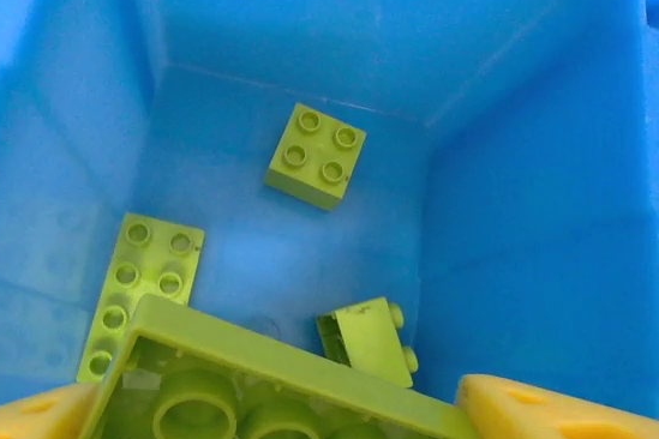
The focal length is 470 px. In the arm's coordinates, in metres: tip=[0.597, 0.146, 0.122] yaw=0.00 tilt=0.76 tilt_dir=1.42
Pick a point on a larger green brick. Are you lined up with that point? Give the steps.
Larger green brick: pixel (275, 418)
Where the gripper would land, going straight down: (281, 402)
Error right in the picture ≈ -0.003 m
Error up in the picture ≈ -0.002 m
Picture right, in the arm's axes = (cos(yaw), sin(yaw)) = (cos(0.00), sin(0.00)) = (1.000, 0.000)
Picture up, in the arm's axes = (-sin(yaw), cos(yaw)) = (0.000, 1.000)
Move = error right × picture right + error up × picture up = -0.003 × (1.000, 0.000) + (-0.002) × (0.000, 1.000) = (-0.003, -0.002) m
Goal = tip + move = (0.597, 0.146) + (-0.003, -0.002) = (0.594, 0.144) m
Distance to move = √((-0.003)² + (-0.002)²) = 0.004 m
Lined up (within 0.02 m)? 0.004 < 0.02, so yes
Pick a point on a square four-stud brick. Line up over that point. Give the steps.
Square four-stud brick: pixel (313, 155)
Where the gripper would land, going straight down: (281, 402)
Error right in the picture ≈ 0.025 m
Error up in the picture ≈ 0.089 m
Picture right, in the arm's axes = (cos(yaw), sin(yaw)) = (cos(0.00), sin(0.00)) = (1.000, 0.000)
Picture up, in the arm's axes = (-sin(yaw), cos(yaw)) = (0.000, 1.000)
Move = error right × picture right + error up × picture up = 0.025 × (1.000, 0.000) + 0.089 × (0.000, 1.000) = (0.025, 0.089) m
Goal = tip + move = (0.597, 0.146) + (0.025, 0.089) = (0.622, 0.235) m
Distance to move = √(0.025² + 0.089²) = 0.092 m
Lined up already (within 0.02 m)? 0.092 ≥ 0.02, so no
